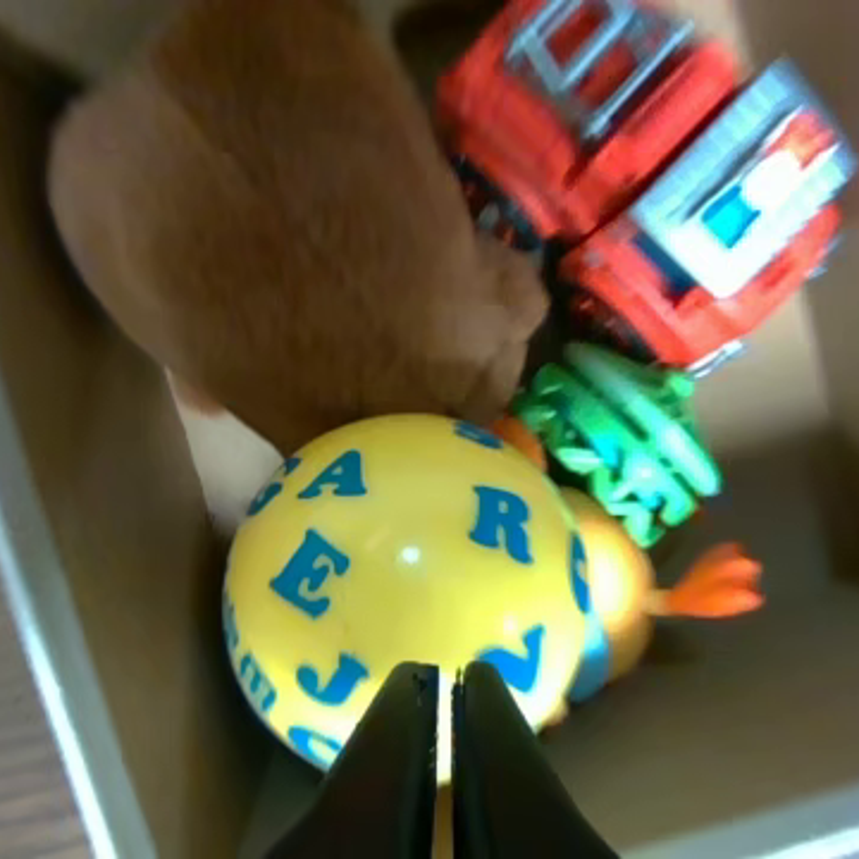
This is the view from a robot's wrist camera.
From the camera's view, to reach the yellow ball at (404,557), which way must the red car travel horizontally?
left

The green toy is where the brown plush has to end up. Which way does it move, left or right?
right

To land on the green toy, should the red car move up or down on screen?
down

